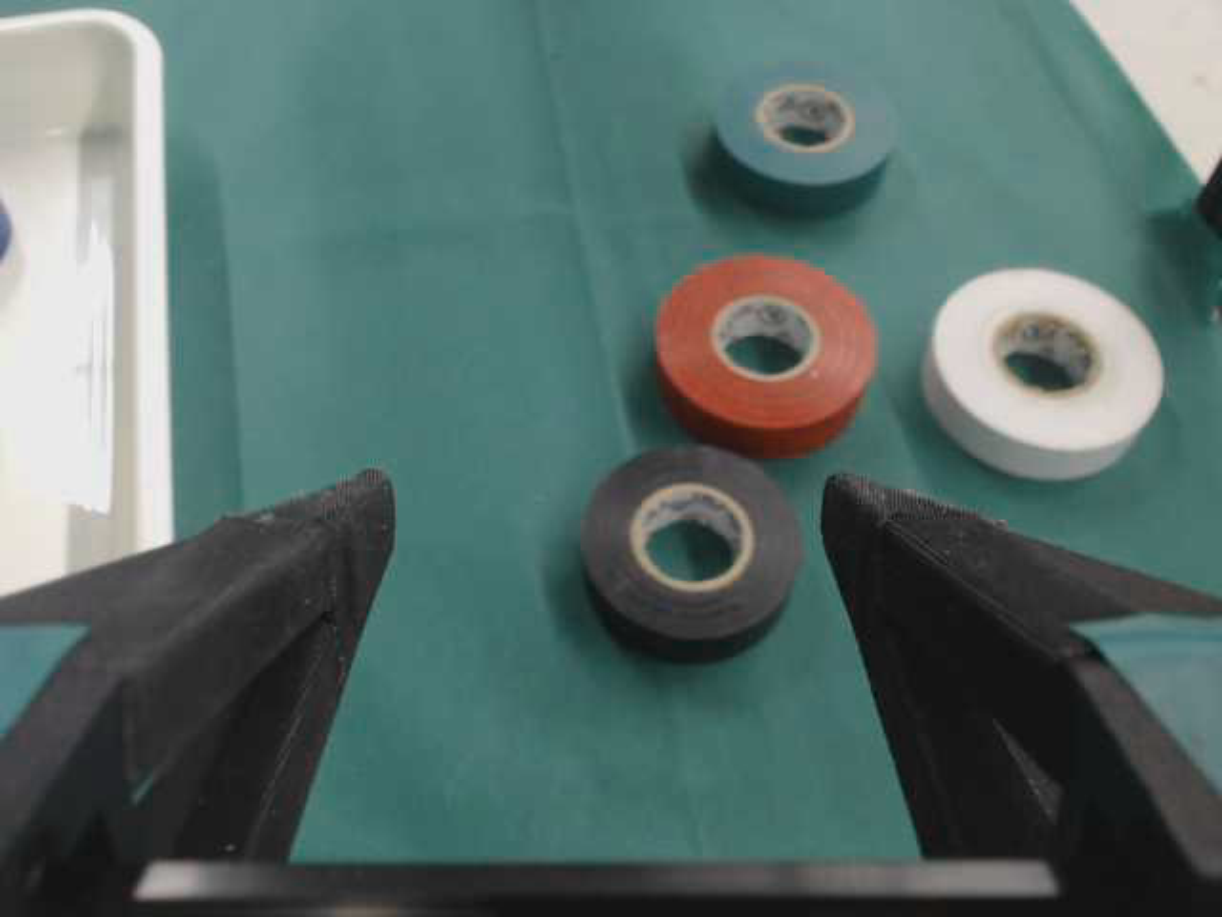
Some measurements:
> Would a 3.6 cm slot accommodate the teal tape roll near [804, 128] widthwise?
Nope.
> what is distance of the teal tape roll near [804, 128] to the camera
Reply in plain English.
The teal tape roll near [804, 128] appears at a camera distance of 49.2 cm.
